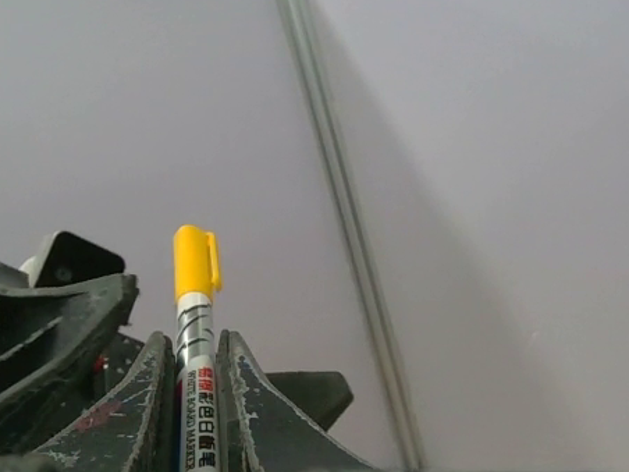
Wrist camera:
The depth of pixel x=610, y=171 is 0.70 m.
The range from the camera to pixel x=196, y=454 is 0.10 m.
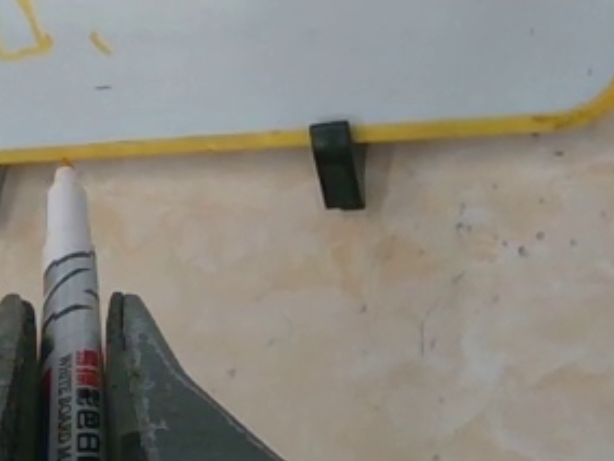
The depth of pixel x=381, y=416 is 0.32 m.
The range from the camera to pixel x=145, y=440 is 0.09 m.
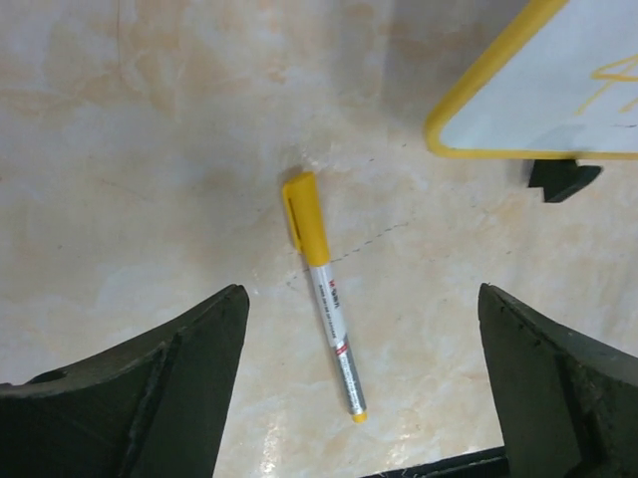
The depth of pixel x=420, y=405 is 0.26 m.
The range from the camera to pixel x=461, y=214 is 0.23 m.
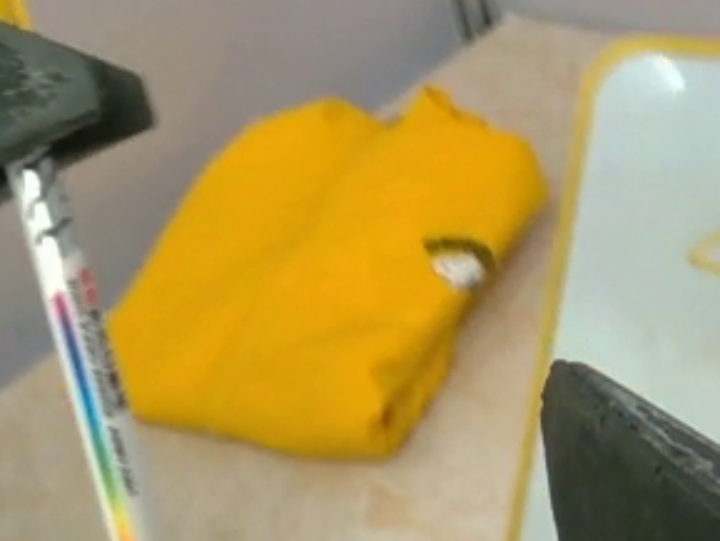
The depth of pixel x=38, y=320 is 0.85 m.
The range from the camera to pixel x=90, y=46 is 0.81 m.
